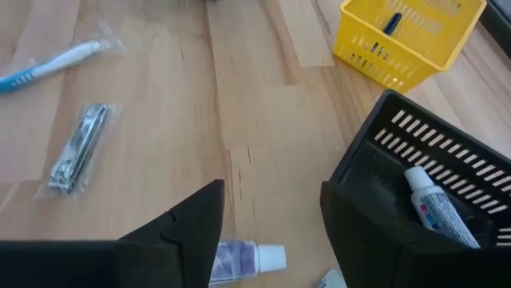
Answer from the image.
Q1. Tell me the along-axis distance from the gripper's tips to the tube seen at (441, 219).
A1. The tube seen at (441, 219): 0.068 metres.

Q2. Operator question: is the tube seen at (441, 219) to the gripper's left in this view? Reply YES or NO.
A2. NO.

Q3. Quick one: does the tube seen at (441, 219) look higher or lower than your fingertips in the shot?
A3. In the shot, the tube seen at (441, 219) appears lower than the fingertips.

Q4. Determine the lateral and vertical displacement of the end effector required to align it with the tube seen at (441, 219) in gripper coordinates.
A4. It's 0.132 metres to the right and 0.066 metres down in the gripper's frame.

